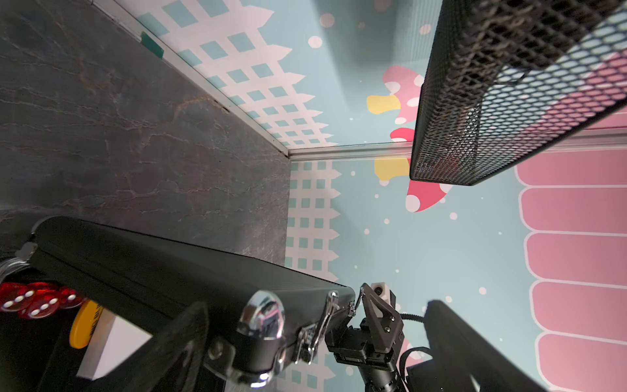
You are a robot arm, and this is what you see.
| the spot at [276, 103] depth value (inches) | 18.9 |
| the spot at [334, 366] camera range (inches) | 24.4 |
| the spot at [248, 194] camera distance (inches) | 19.4 |
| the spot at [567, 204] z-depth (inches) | 20.7 |
